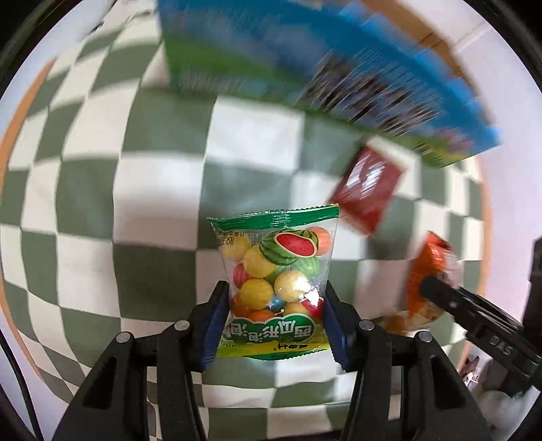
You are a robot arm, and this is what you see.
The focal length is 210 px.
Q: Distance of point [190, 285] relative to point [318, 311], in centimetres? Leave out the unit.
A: 11.2
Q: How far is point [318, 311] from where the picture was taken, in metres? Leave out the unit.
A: 0.097
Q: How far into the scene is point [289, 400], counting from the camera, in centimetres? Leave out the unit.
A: 18.2
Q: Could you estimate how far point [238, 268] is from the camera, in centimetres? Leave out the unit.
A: 9.7
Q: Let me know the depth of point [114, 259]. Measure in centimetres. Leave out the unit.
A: 14.1
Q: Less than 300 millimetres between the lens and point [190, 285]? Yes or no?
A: Yes.
